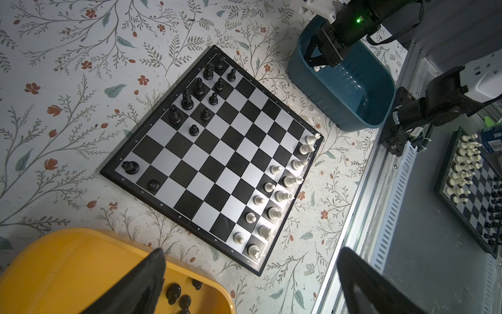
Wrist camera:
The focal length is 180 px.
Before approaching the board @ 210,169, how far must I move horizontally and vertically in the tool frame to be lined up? 6.5 cm to the left, then 6.2 cm down
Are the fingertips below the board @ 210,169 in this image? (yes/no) Yes
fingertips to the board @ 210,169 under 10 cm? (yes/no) No
